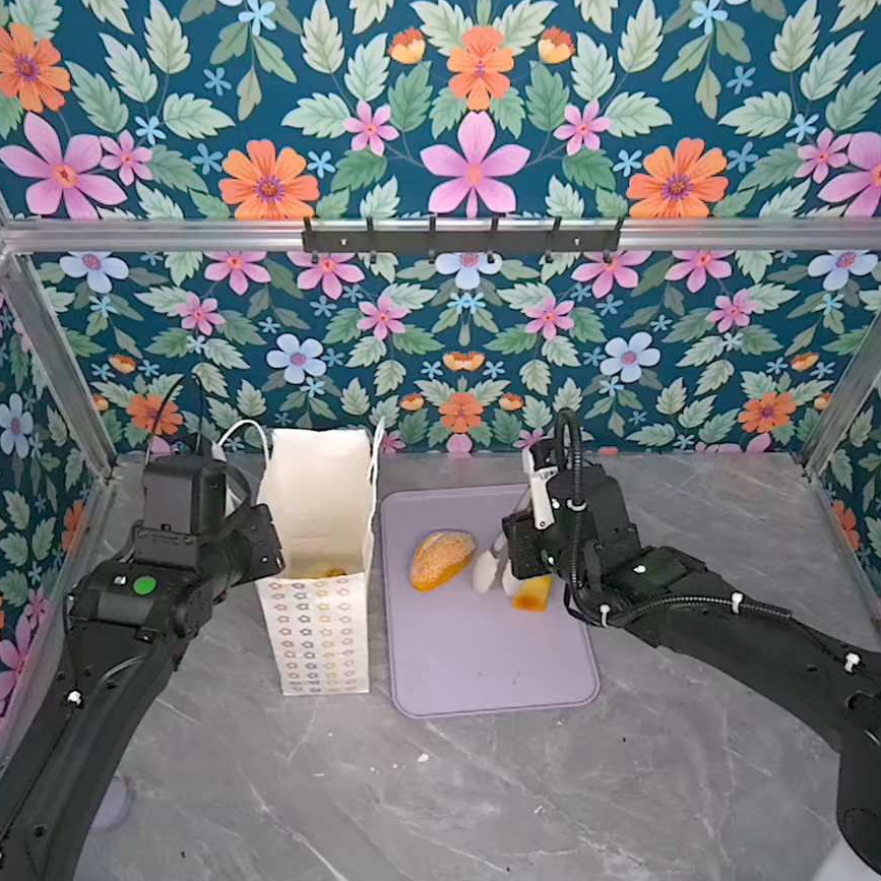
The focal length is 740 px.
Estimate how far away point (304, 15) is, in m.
0.770
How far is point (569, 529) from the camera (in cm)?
69.2
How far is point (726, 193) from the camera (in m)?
0.922
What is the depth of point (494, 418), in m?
1.213
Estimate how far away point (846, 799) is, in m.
0.499
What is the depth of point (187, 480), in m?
0.563
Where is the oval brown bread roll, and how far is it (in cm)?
(438, 557), 104.1 cm
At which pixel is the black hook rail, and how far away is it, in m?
(370, 240), 0.937 m
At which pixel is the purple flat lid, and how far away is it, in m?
(118, 804), 0.860 m
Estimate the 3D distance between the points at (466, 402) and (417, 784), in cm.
59.2
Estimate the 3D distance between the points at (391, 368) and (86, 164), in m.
0.472
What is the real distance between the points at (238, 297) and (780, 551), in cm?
87.4
